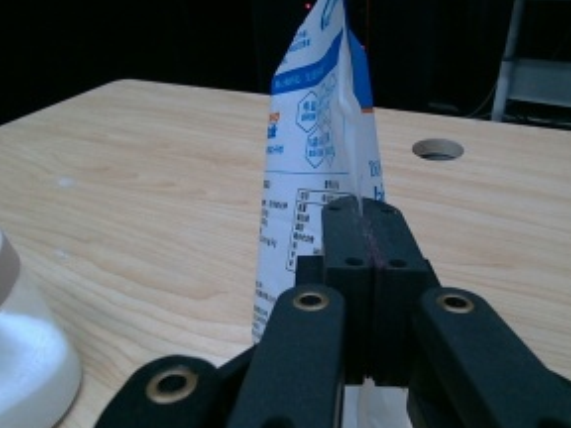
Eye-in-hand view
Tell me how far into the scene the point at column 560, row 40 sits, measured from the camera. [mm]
1300
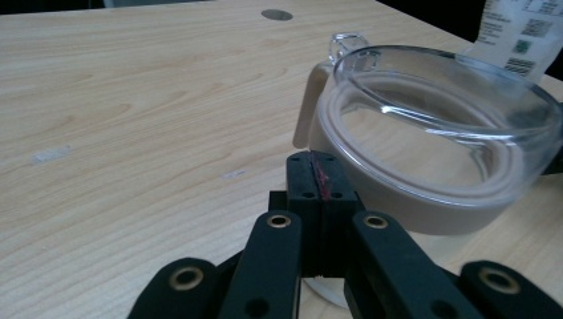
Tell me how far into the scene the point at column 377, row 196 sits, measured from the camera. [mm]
102
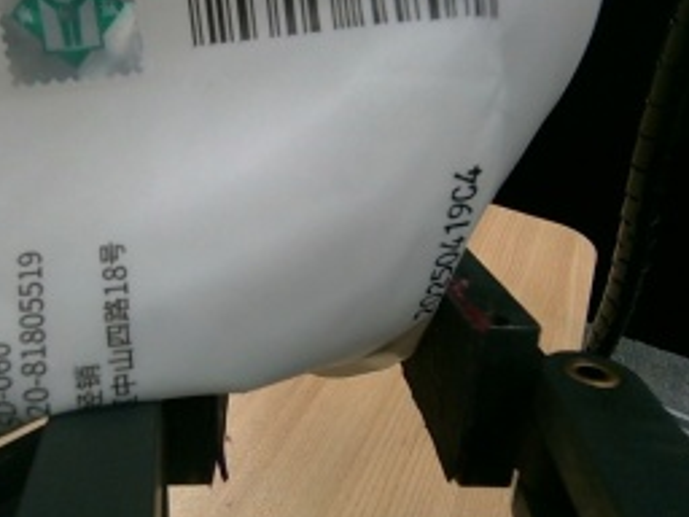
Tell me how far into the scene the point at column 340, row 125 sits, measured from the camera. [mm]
62
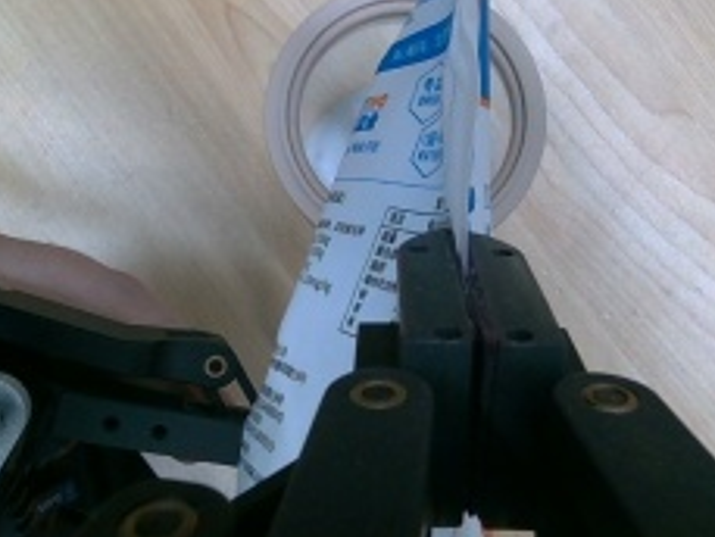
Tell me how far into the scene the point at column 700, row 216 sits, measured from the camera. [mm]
277
